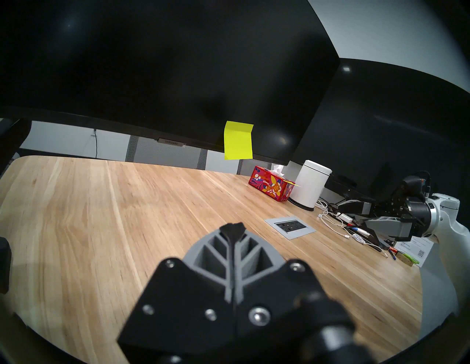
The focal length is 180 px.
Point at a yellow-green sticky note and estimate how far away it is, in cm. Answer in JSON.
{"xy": [237, 133], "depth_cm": 34.5}
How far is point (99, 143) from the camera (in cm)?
202.9
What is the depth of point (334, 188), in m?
1.258
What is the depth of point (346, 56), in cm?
134.4
